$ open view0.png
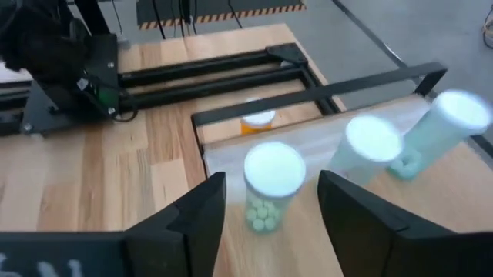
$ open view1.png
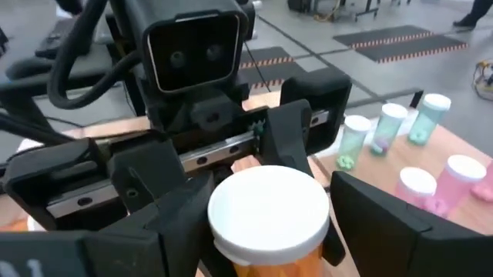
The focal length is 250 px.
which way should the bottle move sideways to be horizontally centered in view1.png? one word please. left
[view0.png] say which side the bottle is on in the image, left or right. right
